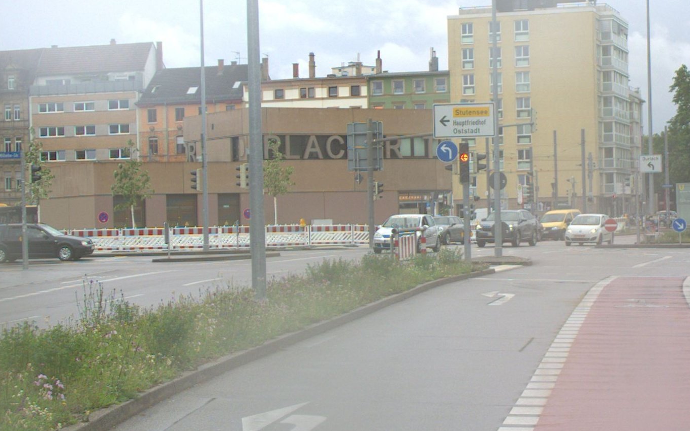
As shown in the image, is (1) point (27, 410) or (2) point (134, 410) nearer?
(1) point (27, 410)

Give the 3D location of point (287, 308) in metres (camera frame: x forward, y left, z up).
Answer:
(22.87, 0.75, -1.22)

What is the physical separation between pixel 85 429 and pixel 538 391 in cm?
529

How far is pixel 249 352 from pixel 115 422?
19.8 ft

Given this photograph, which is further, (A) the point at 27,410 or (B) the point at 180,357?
(B) the point at 180,357

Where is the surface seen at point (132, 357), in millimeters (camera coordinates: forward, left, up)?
(16345, 1997, -1327)

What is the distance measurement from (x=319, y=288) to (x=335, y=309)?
4.58 metres

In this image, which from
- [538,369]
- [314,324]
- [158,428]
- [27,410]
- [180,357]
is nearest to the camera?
[27,410]

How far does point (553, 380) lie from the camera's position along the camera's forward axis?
53.8 feet

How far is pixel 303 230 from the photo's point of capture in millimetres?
77744

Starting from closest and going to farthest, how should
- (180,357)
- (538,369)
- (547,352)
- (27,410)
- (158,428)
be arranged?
(27,410)
(158,428)
(180,357)
(538,369)
(547,352)

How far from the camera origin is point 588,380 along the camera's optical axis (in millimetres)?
16377

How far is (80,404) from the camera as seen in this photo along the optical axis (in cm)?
1218

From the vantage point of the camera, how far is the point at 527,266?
1876 inches

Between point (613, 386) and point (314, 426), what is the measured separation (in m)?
4.04

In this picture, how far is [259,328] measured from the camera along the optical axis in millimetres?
19282

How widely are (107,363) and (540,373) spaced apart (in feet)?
15.1

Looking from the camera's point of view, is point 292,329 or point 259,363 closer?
point 259,363

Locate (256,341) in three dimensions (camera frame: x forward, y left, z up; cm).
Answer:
(1872, 96, -135)

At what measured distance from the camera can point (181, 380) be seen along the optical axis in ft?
48.7

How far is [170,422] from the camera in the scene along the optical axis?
12.9 m

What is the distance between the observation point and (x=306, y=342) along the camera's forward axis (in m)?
20.5

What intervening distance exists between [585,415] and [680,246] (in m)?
60.3
